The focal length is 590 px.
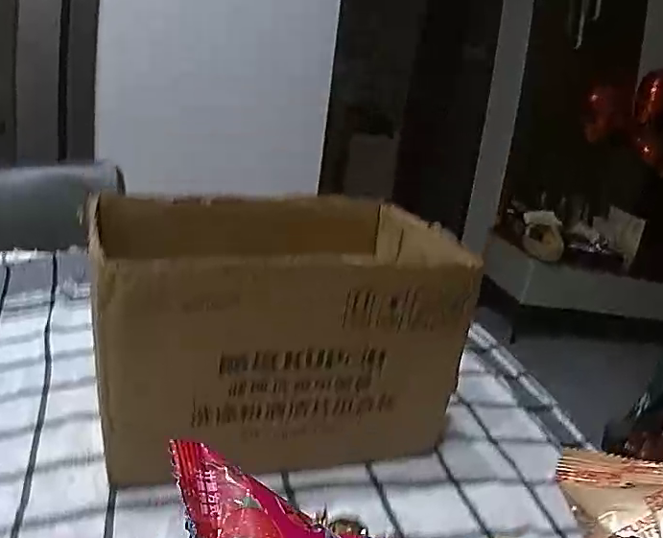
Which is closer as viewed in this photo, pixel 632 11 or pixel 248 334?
pixel 248 334

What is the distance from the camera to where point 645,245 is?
275.1 centimetres

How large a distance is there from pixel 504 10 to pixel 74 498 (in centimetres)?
291.9

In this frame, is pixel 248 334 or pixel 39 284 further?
pixel 39 284

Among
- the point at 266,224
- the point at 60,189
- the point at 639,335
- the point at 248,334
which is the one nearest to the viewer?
the point at 248,334

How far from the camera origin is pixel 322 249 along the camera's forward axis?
1.586 feet

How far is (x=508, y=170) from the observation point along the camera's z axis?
2.641 metres

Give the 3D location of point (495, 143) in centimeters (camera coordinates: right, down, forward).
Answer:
(78.7, -63.8, 275.9)

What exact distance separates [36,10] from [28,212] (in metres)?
0.959

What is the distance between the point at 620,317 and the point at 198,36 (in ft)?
7.814

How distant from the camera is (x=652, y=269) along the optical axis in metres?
2.702

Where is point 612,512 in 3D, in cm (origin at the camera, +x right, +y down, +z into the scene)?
(8.7, 6.7, 15.3)

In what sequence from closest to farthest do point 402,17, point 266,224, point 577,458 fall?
point 577,458 → point 266,224 → point 402,17

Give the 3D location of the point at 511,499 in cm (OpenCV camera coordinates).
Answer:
(13.3, 15.7, 38.5)

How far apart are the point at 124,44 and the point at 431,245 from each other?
3.989 feet

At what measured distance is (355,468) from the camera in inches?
15.49

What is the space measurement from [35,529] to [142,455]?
81 millimetres

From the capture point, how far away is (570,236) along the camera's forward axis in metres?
2.516

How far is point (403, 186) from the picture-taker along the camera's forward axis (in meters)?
3.742

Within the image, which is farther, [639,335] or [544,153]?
[639,335]

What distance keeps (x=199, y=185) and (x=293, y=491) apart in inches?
50.09

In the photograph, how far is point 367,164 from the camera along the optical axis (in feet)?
12.326

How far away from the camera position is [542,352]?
2452 mm
